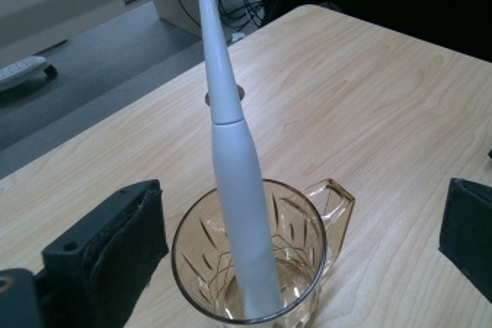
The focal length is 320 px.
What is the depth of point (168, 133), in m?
0.360
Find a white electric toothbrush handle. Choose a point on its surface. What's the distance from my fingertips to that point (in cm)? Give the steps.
Where the fingertips would meet: at (295, 195), depth ≈ 11.4 cm
White electric toothbrush handle: at (240, 191), depth ≈ 15.5 cm
Forward = object depth − fingertip depth = 15.5 − 11.4 = 4.1 cm
Right of the fingertips ≈ -2.3 cm
Down from the fingertips ≈ 0.1 cm
Total distance = √(forward² + right² + down²) = √(4.1² + (-2.3)² + 0.1²) = 4.7 cm
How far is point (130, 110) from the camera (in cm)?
39.4
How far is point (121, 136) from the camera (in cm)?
36.6
